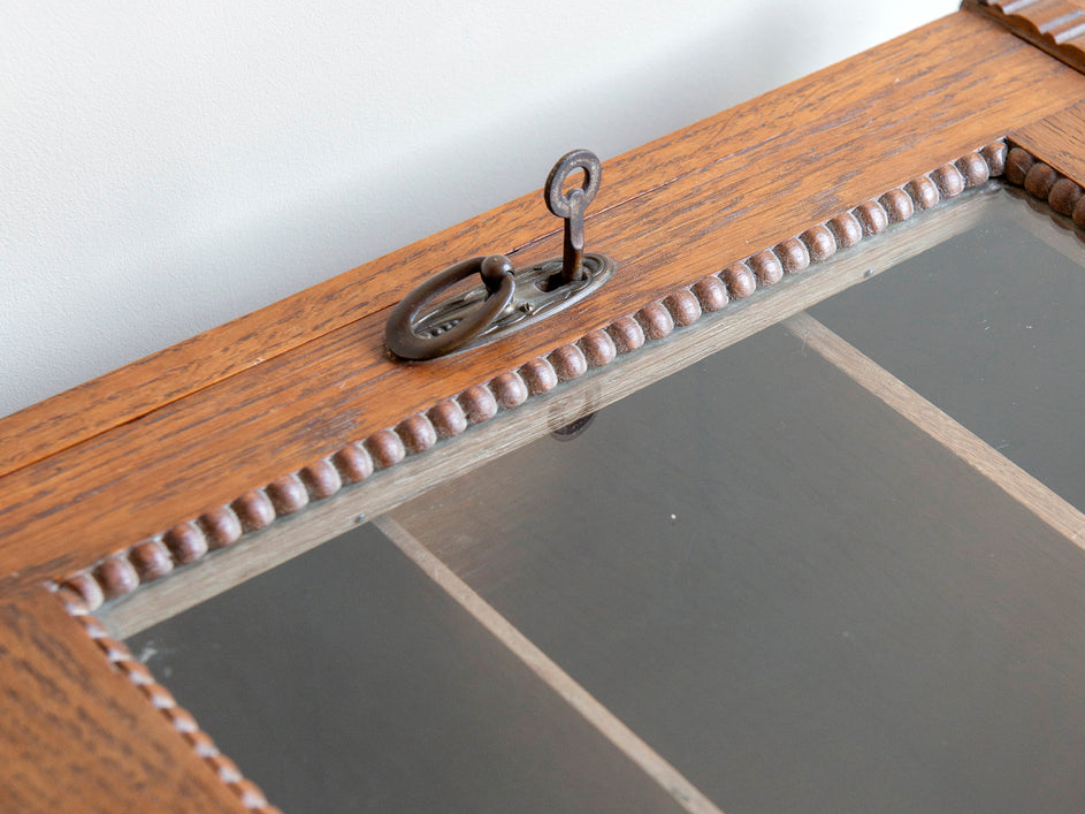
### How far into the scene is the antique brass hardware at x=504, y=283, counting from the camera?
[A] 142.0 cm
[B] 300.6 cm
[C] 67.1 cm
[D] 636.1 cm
[C]

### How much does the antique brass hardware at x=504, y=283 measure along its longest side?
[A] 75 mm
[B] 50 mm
[A]

